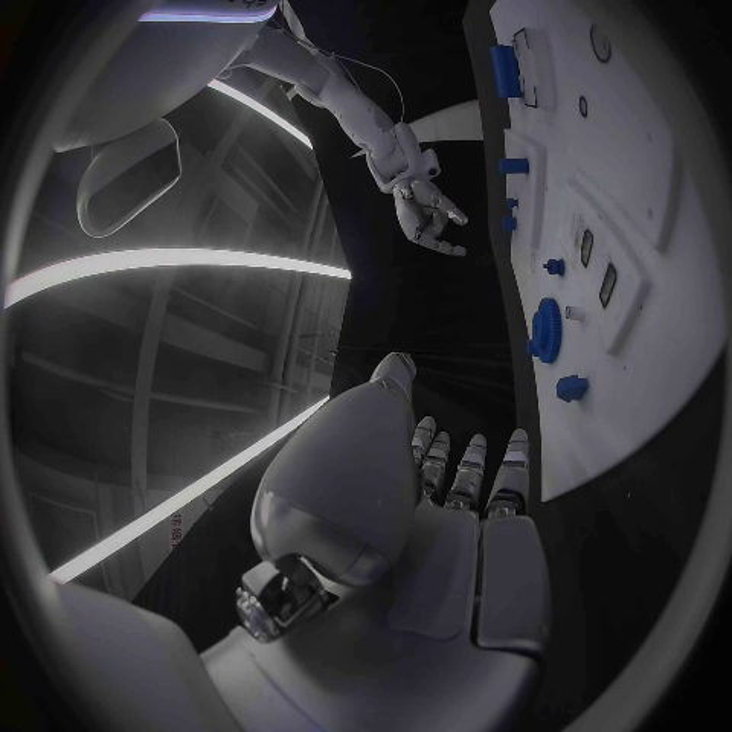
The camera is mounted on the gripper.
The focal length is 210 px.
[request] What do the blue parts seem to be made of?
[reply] They seem to be made of plastic.
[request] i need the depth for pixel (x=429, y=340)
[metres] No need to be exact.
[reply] About 1.1 m
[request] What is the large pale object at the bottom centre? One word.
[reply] Hand
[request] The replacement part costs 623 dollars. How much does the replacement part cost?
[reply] The replacement part costs 623 dollars.
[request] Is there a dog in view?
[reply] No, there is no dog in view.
